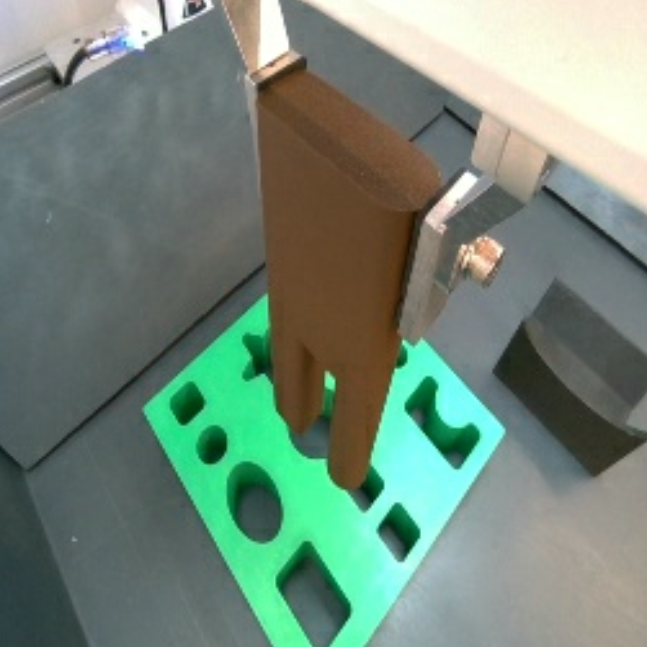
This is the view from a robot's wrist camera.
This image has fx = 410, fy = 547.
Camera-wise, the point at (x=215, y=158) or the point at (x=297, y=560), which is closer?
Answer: The point at (x=297, y=560)
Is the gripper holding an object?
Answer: Yes, it is.
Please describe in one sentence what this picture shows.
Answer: A gripper holds a brown block with two prongs above a green board with variously shaped holes, while a dark block with a curved face rests on the grey surface nearby.
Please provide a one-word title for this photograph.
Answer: Robotics
